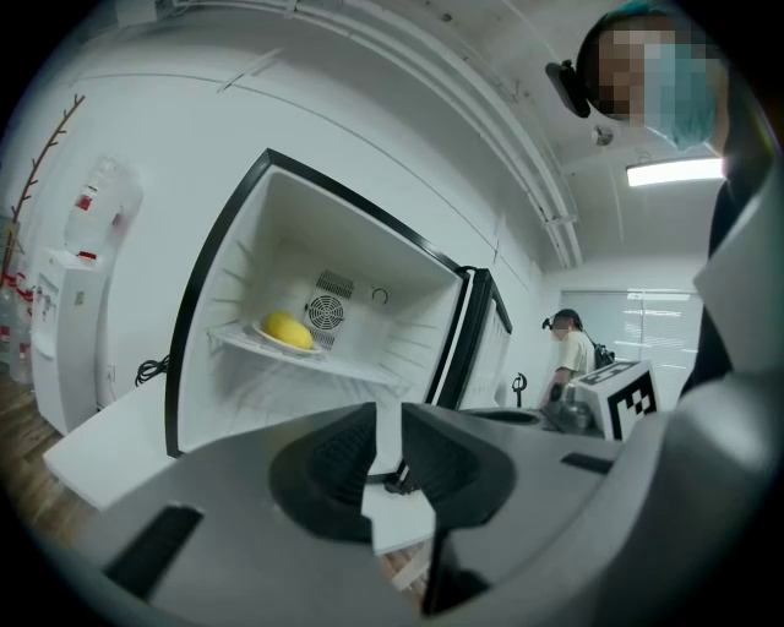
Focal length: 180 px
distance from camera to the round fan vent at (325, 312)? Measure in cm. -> 42.9 centimetres, roughly.
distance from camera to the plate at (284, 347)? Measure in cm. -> 25.2 centimetres, roughly.
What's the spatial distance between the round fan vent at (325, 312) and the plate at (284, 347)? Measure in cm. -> Best guess: 18.4 centimetres.
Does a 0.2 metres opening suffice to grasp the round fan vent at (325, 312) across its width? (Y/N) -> Y
